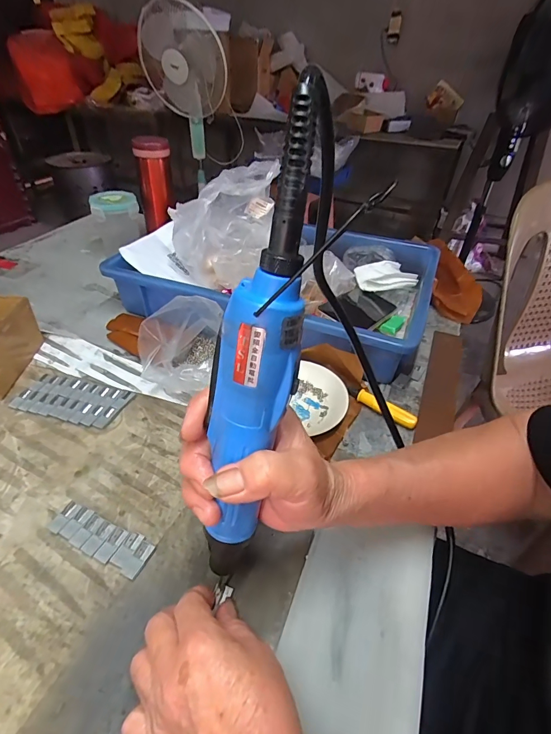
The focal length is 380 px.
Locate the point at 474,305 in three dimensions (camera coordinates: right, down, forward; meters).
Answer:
(0.317, -0.098, 0.607)

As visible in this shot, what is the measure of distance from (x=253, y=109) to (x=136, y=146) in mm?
2089

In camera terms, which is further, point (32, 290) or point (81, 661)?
point (32, 290)

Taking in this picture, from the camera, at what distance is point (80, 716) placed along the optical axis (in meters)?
0.241

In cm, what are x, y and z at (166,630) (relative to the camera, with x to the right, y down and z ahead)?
(-6.8, 16.5, 23.8)

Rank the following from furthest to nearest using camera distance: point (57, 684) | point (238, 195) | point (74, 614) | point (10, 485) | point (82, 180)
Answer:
1. point (82, 180)
2. point (238, 195)
3. point (10, 485)
4. point (74, 614)
5. point (57, 684)

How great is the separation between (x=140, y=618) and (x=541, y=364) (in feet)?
3.203

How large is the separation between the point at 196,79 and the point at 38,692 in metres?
2.256

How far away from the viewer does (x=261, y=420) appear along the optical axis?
19.1cm

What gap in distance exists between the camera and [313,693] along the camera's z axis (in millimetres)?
246

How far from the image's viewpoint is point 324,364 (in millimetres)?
471

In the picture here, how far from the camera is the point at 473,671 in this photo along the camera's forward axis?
329 mm

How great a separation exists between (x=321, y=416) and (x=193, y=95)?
6.877 feet

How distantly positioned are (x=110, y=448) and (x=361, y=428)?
0.881 feet

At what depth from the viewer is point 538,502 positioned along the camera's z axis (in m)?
0.297

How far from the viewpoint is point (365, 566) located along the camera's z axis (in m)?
0.301

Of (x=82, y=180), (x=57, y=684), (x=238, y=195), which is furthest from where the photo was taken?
(x=82, y=180)

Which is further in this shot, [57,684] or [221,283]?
[221,283]

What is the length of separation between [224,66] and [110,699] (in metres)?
2.394

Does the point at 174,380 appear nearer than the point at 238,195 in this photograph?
Yes

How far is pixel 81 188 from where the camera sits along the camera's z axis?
2457mm

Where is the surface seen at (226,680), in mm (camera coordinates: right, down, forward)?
(-27, 168, 205)

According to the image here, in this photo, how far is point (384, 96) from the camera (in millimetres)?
1795
